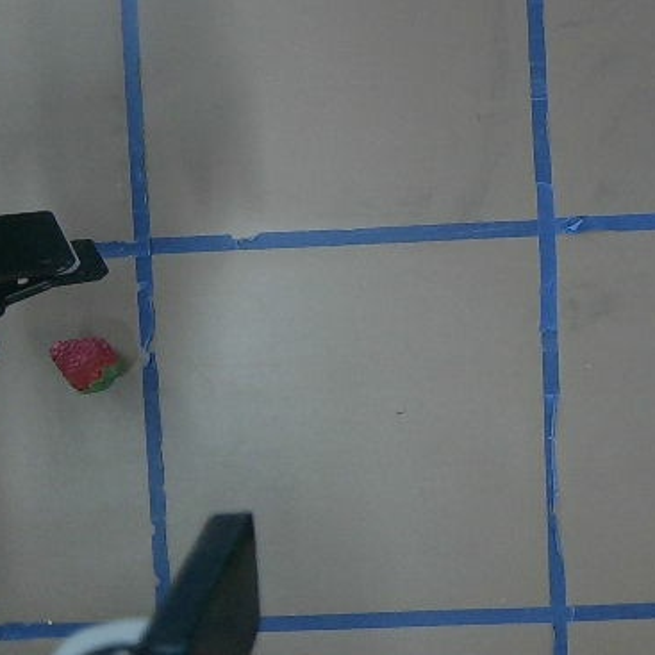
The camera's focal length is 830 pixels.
Which side of the fingers is the strawberry at 86,361 on, and how far over, in millimeters?
218 mm left
Report the distance the strawberry at 86,361 lies ahead of the fingertips along the gripper's heading. Answer in millimeters.
309 mm
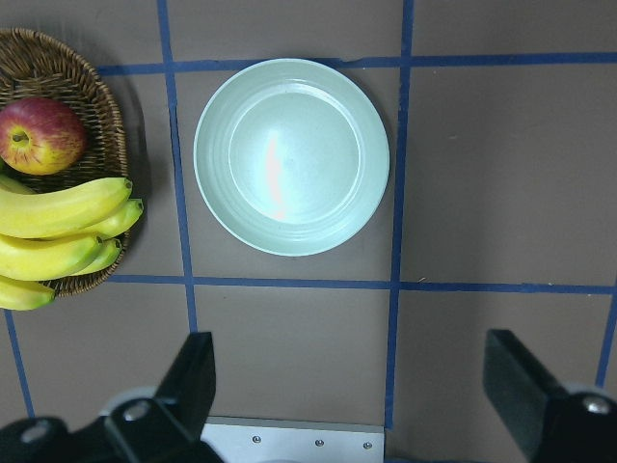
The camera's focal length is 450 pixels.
Which side of the fingers is the plate at 292,153 on, and how far over, in millimeters?
44 mm left
Report the distance the plate at 292,153 lies ahead of the fingertips along the gripper's heading. Answer in millimeters.
327 mm
